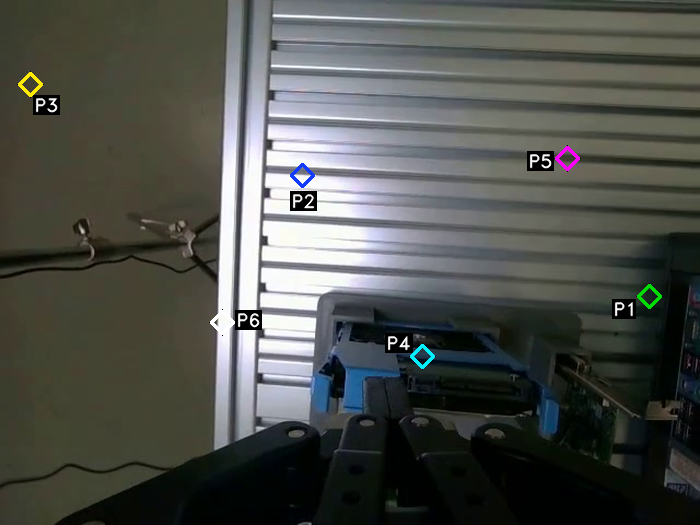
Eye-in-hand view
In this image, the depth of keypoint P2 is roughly 35.8 cm.
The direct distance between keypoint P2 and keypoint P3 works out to 132.6 cm.
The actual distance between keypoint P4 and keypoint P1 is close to 23.2 cm.
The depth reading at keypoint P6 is 36.9 cm.
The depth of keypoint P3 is 123.4 cm.
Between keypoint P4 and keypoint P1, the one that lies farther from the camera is keypoint P1.
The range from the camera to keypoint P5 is 34.2 cm.
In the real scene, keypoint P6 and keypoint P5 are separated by 31.5 cm, point to point.
